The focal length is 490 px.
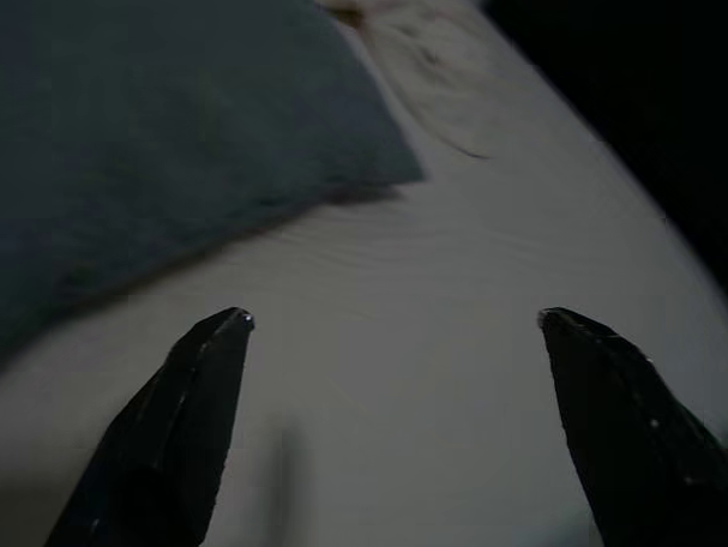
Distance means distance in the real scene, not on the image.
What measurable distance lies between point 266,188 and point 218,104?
46 millimetres

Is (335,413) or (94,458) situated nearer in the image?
(94,458)

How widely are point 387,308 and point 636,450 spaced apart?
0.816ft

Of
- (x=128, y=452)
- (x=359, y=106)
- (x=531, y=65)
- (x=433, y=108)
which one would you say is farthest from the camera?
(x=531, y=65)

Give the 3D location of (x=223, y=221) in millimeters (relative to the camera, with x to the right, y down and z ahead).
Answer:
(-64, -24, 224)

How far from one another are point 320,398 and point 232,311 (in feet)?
0.516

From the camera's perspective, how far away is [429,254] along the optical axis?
15.14 inches

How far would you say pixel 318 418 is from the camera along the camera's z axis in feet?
0.814

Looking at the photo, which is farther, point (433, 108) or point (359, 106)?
point (433, 108)

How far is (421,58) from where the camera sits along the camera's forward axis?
641 mm

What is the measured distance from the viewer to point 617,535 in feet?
0.250

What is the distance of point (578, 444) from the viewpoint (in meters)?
0.092

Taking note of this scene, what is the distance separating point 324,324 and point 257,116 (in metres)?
0.121

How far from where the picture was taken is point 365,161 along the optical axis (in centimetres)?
30.8

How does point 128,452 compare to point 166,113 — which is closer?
point 128,452

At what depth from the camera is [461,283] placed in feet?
1.237

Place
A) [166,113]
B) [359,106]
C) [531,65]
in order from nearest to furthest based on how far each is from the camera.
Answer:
1. [166,113]
2. [359,106]
3. [531,65]

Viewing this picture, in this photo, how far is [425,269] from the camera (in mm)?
368

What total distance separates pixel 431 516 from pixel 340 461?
0.053 meters

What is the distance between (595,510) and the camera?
8.3 cm

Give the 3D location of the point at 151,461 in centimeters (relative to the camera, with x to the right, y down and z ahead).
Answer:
(-2.9, 2.5, 6.6)

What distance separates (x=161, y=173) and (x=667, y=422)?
0.195m

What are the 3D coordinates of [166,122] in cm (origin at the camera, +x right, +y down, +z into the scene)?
(-8.6, -6.6, 21.3)
